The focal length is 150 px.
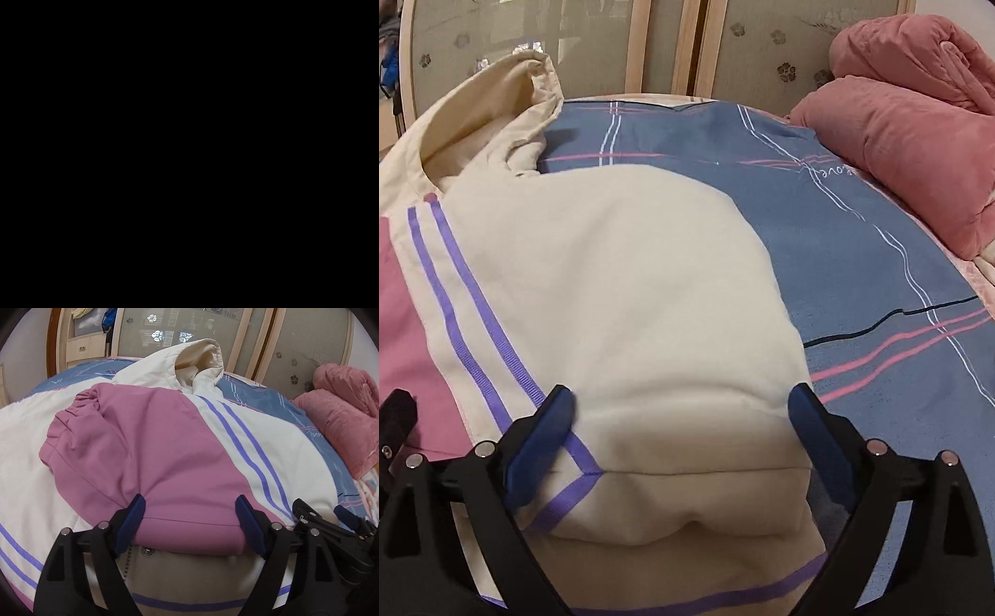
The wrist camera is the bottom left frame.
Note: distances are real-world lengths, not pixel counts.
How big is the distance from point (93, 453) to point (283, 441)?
0.734ft

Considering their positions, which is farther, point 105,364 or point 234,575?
point 105,364

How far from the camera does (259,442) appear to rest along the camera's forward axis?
163mm

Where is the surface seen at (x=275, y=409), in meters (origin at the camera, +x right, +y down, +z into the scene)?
(0.343, -0.199, 0.484)

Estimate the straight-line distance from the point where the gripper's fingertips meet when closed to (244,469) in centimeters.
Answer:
6.3

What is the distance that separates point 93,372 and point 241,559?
58.3 cm

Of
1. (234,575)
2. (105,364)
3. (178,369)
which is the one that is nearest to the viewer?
(234,575)

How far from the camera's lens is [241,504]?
0.10m

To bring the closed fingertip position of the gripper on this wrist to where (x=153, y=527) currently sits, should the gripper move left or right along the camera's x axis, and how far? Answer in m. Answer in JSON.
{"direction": "left", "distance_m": 0.024}

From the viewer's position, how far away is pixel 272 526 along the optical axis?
0.227ft

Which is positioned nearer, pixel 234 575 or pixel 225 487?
pixel 234 575

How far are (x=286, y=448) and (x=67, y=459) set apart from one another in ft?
0.82

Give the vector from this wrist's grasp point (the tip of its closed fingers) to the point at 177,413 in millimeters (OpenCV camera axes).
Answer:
(-13, -83, 21)

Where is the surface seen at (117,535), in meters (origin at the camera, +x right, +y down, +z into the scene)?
(-0.040, 0.041, 0.065)

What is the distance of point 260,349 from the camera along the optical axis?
0.68 m

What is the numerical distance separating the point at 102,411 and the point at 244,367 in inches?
39.08

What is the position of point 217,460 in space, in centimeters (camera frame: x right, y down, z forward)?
(2.6, 0.1, 13.6)

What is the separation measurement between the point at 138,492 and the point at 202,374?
35.7 centimetres

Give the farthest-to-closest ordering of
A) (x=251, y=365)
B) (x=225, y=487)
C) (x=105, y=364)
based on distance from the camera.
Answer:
(x=251, y=365) > (x=105, y=364) > (x=225, y=487)

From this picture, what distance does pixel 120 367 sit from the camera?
15.26 inches

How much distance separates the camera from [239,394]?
483 millimetres

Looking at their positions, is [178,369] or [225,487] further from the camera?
[178,369]

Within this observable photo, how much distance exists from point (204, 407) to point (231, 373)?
2.577ft

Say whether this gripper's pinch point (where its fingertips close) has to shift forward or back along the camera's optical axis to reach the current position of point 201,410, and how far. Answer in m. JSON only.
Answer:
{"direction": "forward", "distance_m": 0.037}

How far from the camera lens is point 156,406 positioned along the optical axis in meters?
0.15

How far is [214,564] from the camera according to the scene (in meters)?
0.08

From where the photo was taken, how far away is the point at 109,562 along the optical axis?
0.04 meters
